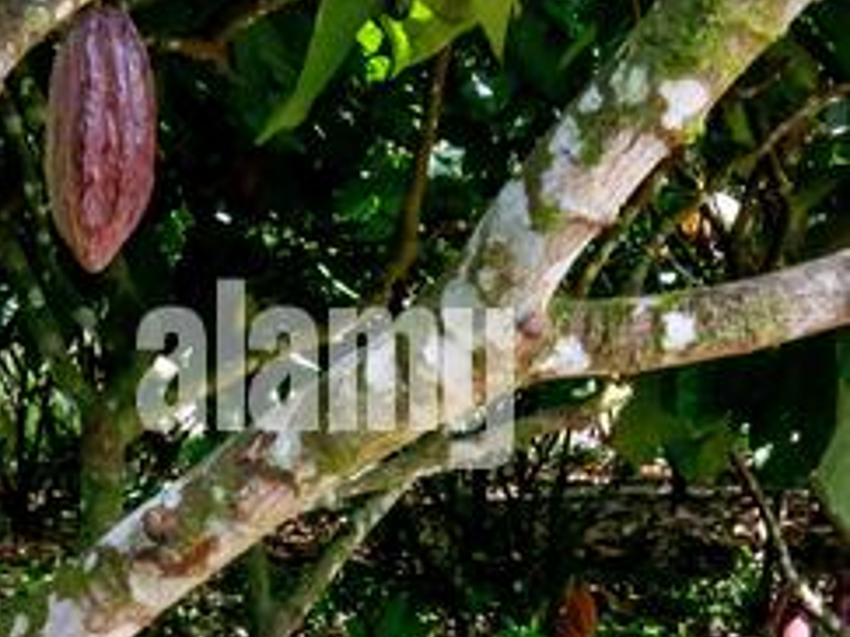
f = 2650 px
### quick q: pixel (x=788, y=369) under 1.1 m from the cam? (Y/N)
N

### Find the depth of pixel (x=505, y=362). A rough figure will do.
1.6 m

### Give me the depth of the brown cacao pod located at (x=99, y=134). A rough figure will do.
1.9 m

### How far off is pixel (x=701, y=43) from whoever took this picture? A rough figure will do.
1.6 m

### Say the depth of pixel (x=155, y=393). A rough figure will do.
2.3 m

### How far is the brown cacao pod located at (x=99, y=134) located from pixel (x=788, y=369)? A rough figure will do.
0.8 m

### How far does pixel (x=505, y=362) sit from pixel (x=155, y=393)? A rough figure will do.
0.7 m

